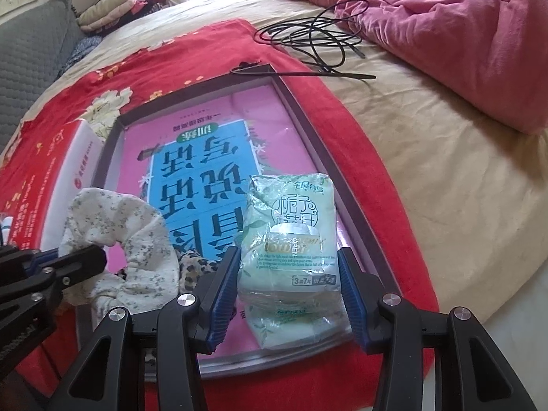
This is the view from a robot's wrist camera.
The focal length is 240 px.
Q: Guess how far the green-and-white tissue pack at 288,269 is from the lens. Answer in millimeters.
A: 110
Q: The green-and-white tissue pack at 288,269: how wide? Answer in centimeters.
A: 4.7
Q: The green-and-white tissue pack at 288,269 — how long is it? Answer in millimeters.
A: 78
